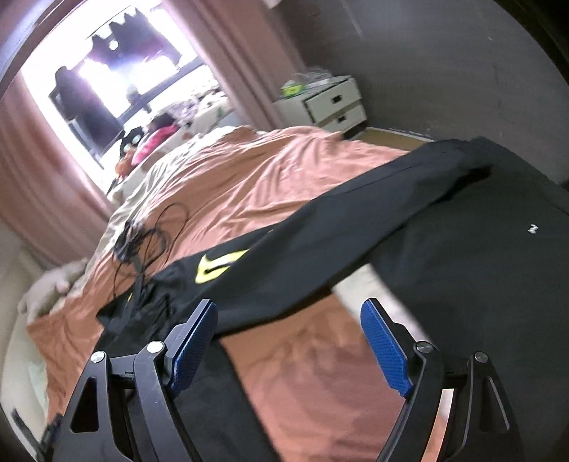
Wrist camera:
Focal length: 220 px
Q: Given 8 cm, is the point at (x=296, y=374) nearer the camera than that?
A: no
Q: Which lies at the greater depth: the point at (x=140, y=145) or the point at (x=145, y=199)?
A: point at (x=140, y=145)
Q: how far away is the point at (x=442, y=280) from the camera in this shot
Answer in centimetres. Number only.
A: 15.3
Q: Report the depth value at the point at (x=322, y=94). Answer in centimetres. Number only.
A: 108.2
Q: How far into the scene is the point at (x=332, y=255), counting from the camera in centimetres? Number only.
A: 23.5
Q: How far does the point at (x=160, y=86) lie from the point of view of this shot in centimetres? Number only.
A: 160.4
